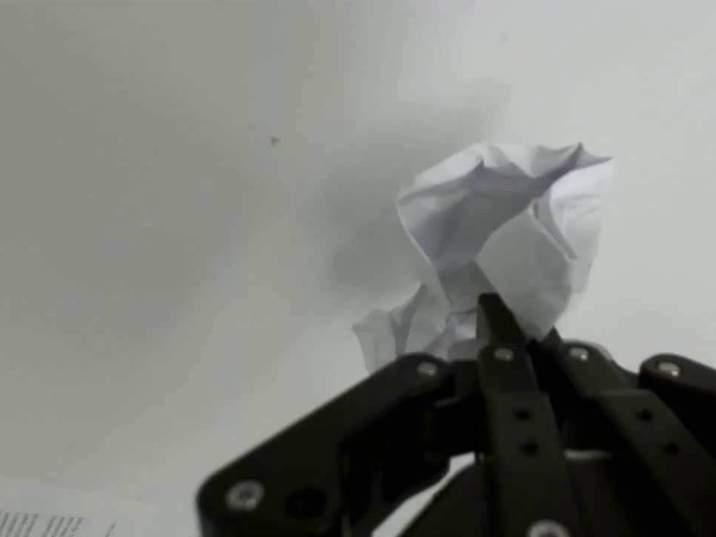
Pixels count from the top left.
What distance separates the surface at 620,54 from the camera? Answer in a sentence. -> It's roughly 7.5 inches from the lens.
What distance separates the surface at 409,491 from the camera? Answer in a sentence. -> It's roughly 4.6 inches from the lens.
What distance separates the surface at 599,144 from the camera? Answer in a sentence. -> It's roughly 8.4 inches from the lens.
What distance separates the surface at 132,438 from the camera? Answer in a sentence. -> It's roughly 11.1 inches from the lens.
